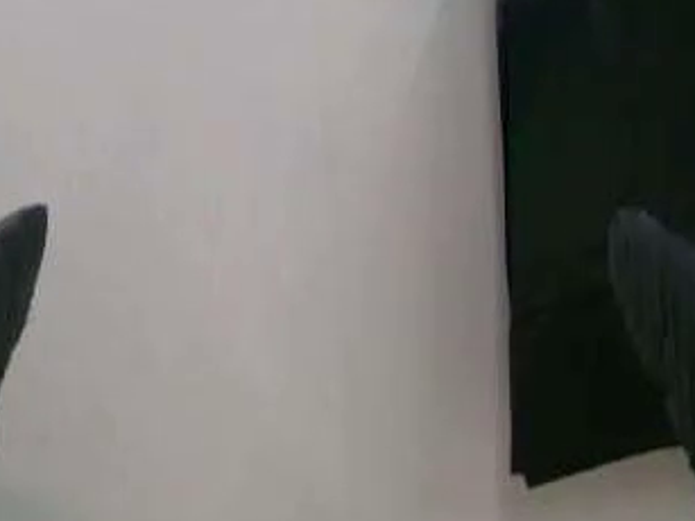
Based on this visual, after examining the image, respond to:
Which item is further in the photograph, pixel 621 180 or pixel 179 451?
pixel 179 451

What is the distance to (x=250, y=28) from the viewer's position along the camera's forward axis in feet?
1.53

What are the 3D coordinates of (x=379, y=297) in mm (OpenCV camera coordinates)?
(22, 20, 526)

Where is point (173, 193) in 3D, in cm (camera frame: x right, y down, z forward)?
(-12.0, -3.5, 49.5)

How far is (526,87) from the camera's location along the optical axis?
0.44 m

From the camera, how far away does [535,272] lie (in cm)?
46.8

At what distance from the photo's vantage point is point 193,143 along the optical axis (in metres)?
0.49

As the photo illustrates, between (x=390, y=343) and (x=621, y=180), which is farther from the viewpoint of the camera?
(x=390, y=343)

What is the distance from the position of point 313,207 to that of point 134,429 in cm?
18.9

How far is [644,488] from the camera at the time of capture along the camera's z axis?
58.4 cm

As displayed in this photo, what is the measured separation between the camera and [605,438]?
1.663 ft

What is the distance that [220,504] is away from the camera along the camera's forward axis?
567 millimetres

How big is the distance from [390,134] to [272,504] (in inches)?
9.24

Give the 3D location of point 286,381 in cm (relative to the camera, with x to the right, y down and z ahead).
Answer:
(-4.5, 6.7, 54.1)

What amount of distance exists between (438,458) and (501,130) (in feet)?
0.68

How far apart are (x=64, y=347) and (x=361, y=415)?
8.77 inches

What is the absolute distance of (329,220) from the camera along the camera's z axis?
0.51 m

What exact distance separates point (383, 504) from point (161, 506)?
0.566 ft

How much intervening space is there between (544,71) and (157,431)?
332 mm

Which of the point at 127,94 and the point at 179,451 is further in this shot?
the point at 179,451

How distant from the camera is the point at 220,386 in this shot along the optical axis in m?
0.54
